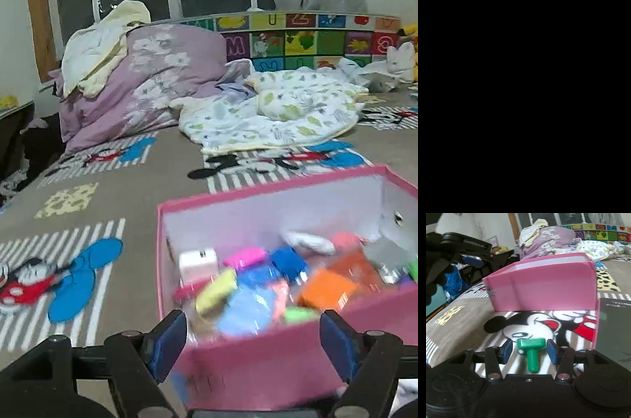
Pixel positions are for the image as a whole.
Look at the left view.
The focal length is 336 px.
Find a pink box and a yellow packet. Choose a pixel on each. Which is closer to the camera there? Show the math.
Pink box: at (294, 365), depth ≈ 22.1 cm
Yellow packet: at (216, 297), depth ≈ 30.1 cm
Compare the depths: 22.1 < 30.1
Answer: pink box
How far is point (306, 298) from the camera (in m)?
0.30
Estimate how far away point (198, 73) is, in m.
1.14
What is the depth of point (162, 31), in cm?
114.6
